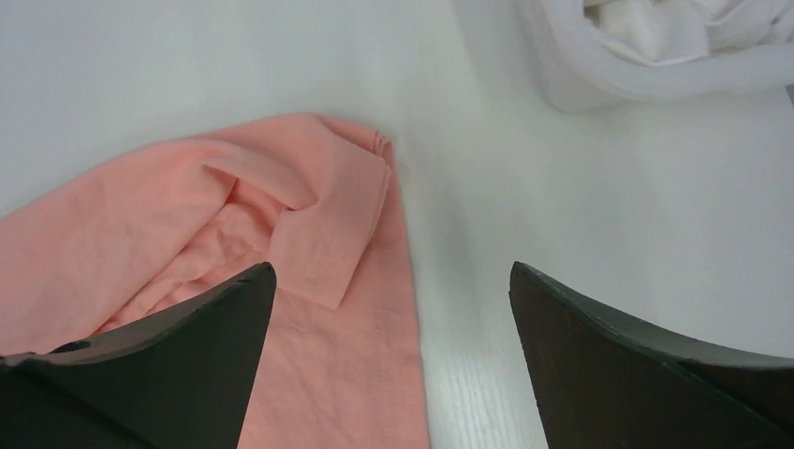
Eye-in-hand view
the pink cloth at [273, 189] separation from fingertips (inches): 4.8
